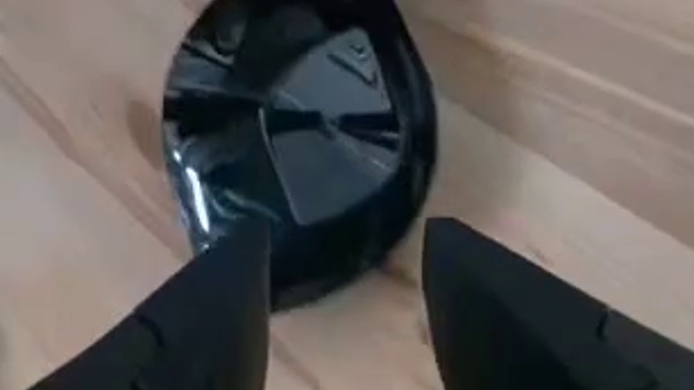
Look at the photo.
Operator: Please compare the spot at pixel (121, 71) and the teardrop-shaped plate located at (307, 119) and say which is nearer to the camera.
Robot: The teardrop-shaped plate located at (307, 119)
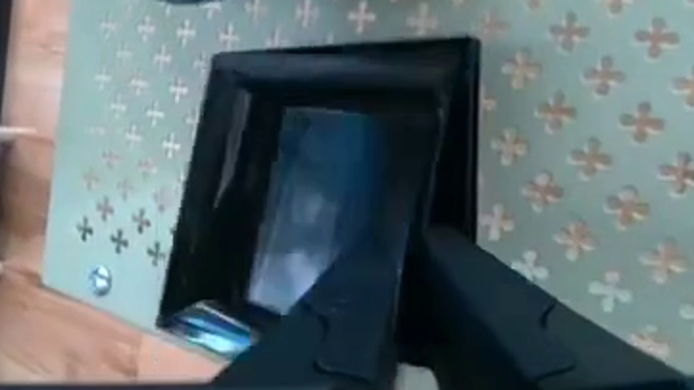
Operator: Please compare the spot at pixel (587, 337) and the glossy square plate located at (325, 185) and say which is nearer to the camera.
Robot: The spot at pixel (587, 337)
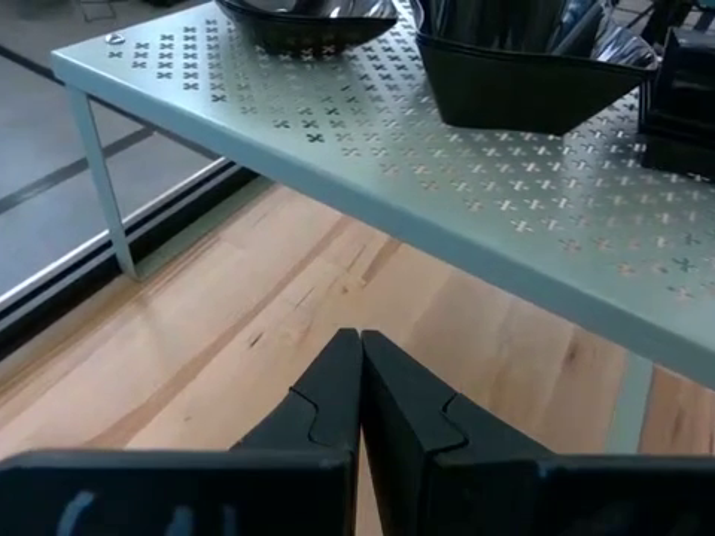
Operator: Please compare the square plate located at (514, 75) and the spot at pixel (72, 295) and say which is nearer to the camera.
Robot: The square plate located at (514, 75)
